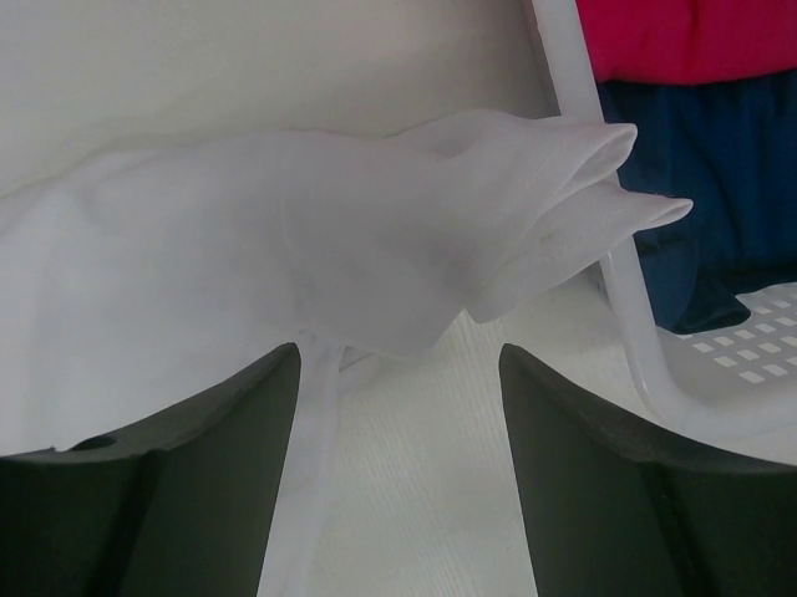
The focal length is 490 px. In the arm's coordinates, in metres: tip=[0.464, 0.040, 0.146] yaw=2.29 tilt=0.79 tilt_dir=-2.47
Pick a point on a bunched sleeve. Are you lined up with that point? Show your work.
Bunched sleeve: at (548, 212)
Where the gripper would land if lowered straight down: (391, 339)
Offset right in the image ≈ 0.043 m
Offset up in the image ≈ 0.045 m
Image right, in the arm's axes = (cos(yaw), sin(yaw)) = (cos(2.29), sin(2.29)) = (-0.659, 0.752)
Image up, in the arm's axes = (-sin(yaw), cos(yaw)) = (-0.752, -0.659)
Move = offset right × image right + offset up × image up = 0.043 × (-0.659, 0.752) + 0.045 × (-0.752, -0.659) = (-0.062, 0.003) m
New position = tip + move = (0.464, 0.040) + (-0.062, 0.003) = (0.402, 0.043) m
Length of the move = √((-0.062)² + 0.003²) = 0.062 m
Lined up (within 0.02 m)? 0.062 ≥ 0.02, so no
